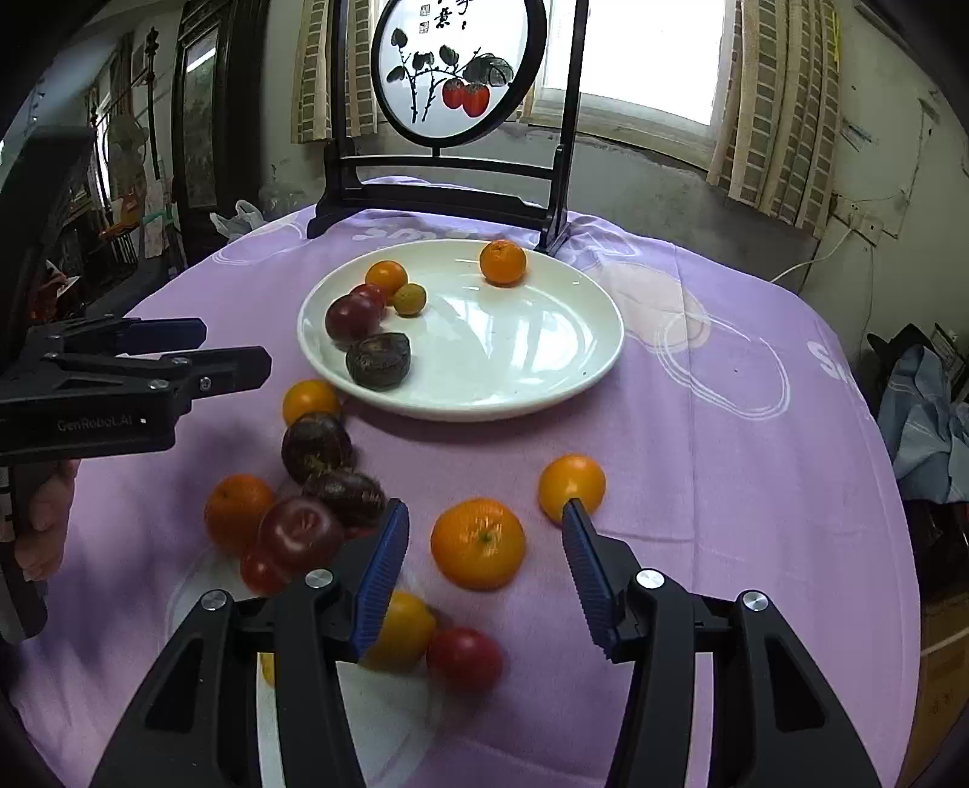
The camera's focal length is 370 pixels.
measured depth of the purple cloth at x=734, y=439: 0.233 m
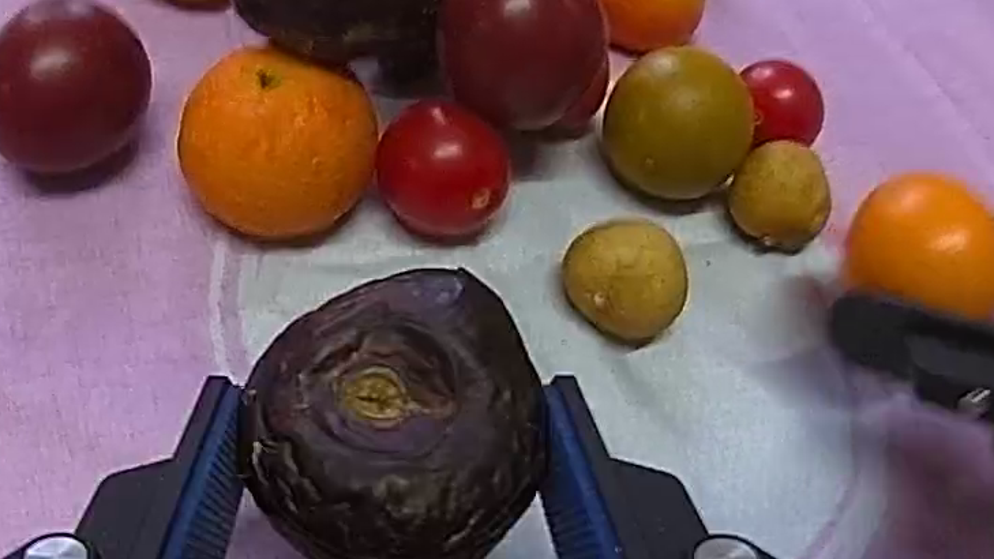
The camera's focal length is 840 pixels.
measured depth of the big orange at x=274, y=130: 0.170 m
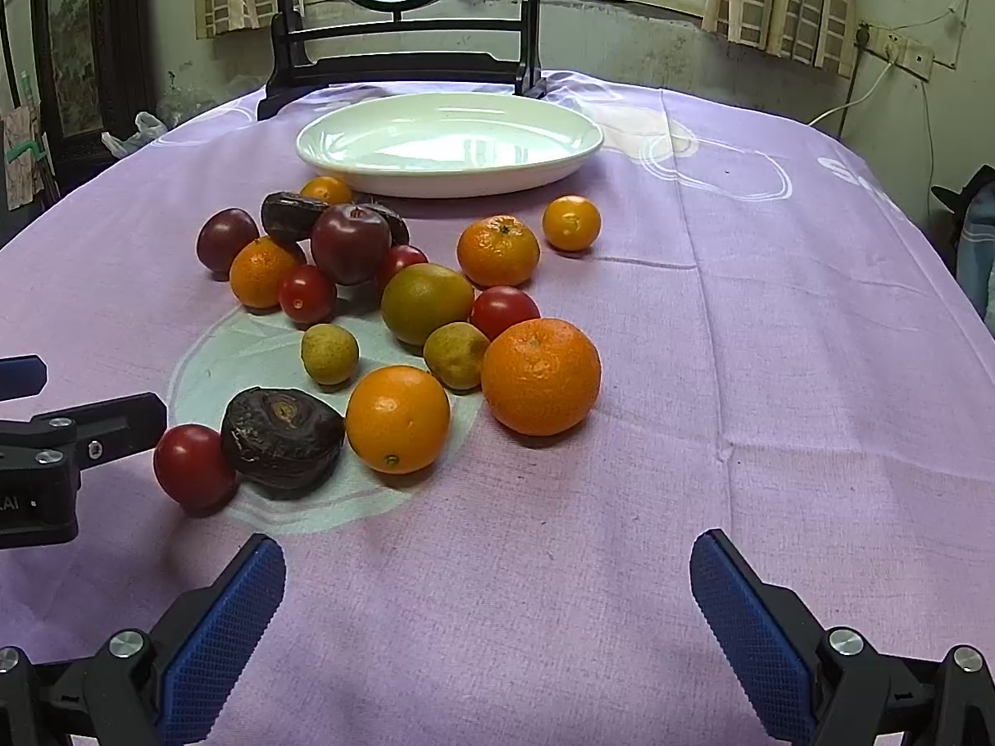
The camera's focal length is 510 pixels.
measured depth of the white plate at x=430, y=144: 0.418 m
